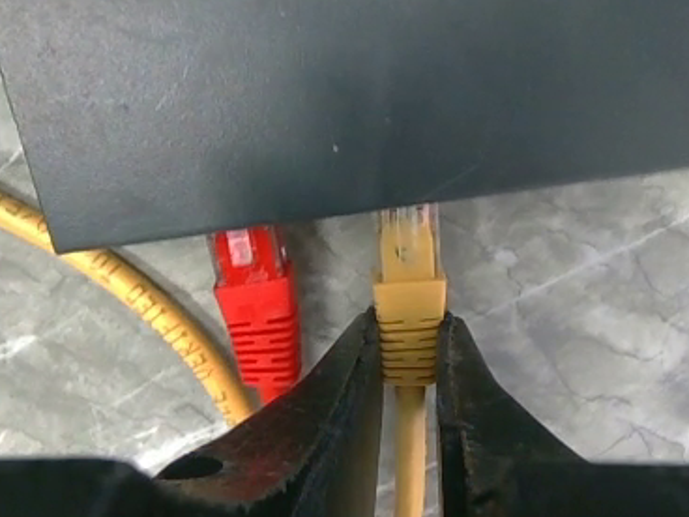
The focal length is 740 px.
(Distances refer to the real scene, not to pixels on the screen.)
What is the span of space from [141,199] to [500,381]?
84 mm

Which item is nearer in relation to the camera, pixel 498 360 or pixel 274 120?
pixel 274 120

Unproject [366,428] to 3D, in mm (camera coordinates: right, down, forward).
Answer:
(3, 25, 111)

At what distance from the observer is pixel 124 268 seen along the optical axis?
14.7 cm

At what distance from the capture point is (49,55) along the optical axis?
110 millimetres

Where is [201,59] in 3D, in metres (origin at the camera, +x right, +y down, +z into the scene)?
(-0.021, -0.029, 0.110)

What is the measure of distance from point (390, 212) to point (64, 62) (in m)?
0.056

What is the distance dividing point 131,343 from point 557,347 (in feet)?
0.288

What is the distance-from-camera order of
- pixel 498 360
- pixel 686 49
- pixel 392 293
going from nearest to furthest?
pixel 686 49 → pixel 392 293 → pixel 498 360

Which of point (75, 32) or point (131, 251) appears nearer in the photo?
point (75, 32)

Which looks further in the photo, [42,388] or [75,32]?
[42,388]

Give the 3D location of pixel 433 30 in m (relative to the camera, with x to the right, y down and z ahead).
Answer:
(0.013, -0.034, 0.107)

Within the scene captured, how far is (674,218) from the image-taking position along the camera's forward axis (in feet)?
0.471

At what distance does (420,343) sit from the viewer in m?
0.137

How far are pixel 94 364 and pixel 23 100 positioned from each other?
0.203 ft

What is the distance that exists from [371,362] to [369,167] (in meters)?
0.032

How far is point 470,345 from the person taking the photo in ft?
0.404

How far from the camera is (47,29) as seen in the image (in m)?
0.109

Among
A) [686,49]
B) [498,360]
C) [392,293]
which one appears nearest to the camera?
[686,49]

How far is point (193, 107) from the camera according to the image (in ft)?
0.369

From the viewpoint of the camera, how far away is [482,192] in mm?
116

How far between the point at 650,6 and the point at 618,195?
0.149 feet

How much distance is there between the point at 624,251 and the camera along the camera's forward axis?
0.480ft
